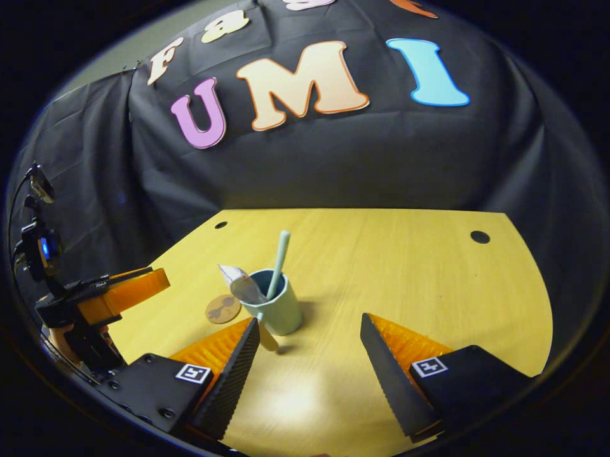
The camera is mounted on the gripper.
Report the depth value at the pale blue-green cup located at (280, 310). 25.8 centimetres
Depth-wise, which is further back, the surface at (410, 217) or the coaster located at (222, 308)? The surface at (410, 217)
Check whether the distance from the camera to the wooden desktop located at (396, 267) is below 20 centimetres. No
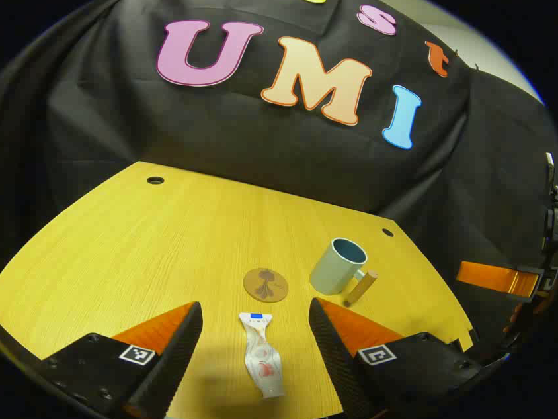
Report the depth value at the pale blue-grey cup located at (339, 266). 33.7 centimetres
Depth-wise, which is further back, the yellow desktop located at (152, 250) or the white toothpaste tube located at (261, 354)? The yellow desktop
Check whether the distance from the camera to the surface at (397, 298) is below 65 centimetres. Yes
